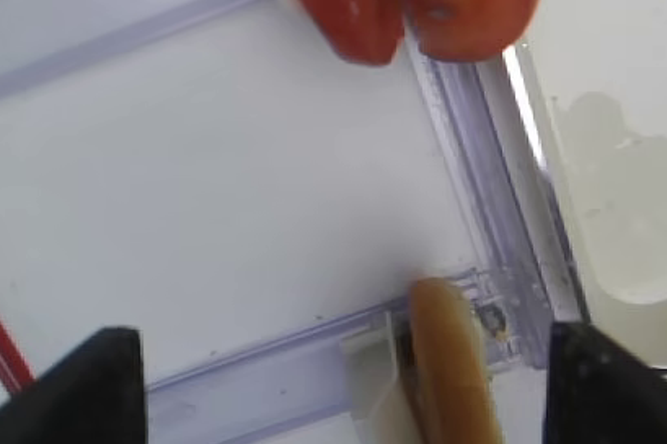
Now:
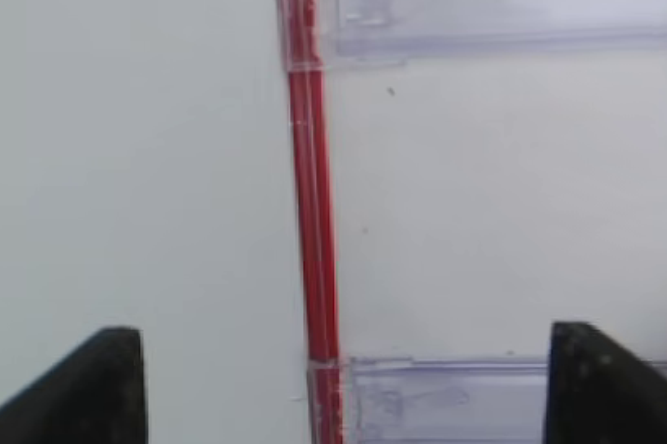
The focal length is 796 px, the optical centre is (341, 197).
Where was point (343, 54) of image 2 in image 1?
out of view
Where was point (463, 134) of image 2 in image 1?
[60, 165]
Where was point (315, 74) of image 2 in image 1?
out of view
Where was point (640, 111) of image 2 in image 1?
[211, 90]
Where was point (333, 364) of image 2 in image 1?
hidden
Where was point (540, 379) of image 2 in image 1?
[252, 368]
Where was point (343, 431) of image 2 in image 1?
out of view
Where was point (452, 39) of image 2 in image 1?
[0, 80]
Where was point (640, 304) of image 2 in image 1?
[306, 268]
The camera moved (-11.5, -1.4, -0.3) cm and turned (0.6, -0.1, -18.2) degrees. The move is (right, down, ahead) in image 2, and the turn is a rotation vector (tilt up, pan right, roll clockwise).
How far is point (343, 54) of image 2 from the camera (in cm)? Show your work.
Match in image 1: out of view, so can't triangulate
Depth by eye ≈ 23.9 cm
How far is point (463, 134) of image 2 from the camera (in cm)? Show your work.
Match in image 1: (60, 165)
Lens distortion: small
Corrected for the turn = (60, 165) rotated by (-0.6, 0.1, 18.2) degrees = (84, 87)
Parallax in x = 84 - 463 = -379 px
Pixels from centre = 84 - 341 = -257 px
Depth = (focal length · move right - pixels from centre · move ahead) / parallax = (796 · (-11.5) - (-257) · (-0.3)) / (-379) = (-9154 - 77.1) / (-379) = -9231.1 / (-379) = 24.4 cm
